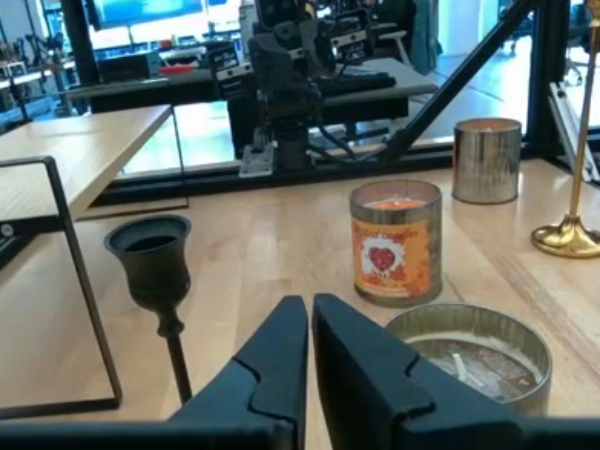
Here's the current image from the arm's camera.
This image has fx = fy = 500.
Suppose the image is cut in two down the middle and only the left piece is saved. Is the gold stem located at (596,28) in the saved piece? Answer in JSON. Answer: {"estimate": "no"}
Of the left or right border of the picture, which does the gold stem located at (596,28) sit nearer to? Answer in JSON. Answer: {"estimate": "right"}
